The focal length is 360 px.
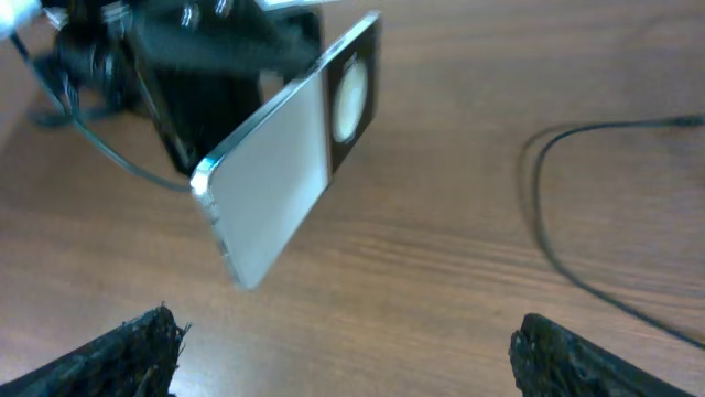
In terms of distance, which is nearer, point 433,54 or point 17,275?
point 433,54

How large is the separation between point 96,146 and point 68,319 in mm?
294

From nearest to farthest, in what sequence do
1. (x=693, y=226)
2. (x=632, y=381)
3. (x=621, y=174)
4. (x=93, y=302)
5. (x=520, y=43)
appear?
(x=632, y=381)
(x=693, y=226)
(x=621, y=174)
(x=520, y=43)
(x=93, y=302)

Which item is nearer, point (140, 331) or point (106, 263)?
point (140, 331)

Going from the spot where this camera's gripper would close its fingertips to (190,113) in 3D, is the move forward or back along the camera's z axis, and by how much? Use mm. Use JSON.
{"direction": "forward", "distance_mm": 106}

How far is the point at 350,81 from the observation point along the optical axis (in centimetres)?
19.3

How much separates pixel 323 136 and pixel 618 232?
0.971 feet

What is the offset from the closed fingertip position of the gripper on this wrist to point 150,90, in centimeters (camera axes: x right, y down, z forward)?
(-10.1, -8.9, 8.6)

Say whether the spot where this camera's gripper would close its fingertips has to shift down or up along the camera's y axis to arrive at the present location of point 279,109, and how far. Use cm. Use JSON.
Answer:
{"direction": "up", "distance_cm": 7.0}

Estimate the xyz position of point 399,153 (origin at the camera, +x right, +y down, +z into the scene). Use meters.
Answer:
(0.059, -0.051, 0.423)

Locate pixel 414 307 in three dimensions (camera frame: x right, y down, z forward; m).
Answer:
(0.063, 0.106, 0.346)

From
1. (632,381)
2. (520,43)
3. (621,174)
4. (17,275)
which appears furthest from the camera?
(17,275)

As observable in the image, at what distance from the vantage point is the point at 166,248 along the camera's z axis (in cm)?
47.1

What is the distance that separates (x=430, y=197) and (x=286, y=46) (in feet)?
0.86

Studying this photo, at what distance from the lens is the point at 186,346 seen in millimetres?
403

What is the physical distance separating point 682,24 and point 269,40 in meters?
0.46

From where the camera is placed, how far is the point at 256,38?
0.17 metres

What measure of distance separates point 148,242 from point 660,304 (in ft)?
1.85

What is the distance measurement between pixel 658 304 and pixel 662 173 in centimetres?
12.2

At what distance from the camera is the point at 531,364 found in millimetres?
88

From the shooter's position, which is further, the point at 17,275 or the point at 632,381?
the point at 17,275

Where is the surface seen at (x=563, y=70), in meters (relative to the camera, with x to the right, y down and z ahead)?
(0.243, -0.145, 0.403)

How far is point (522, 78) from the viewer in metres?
0.41

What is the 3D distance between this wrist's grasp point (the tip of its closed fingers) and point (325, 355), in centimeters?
28.7

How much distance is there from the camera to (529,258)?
0.33 metres

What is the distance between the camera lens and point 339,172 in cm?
43.7

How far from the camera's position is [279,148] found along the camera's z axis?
0.15 m
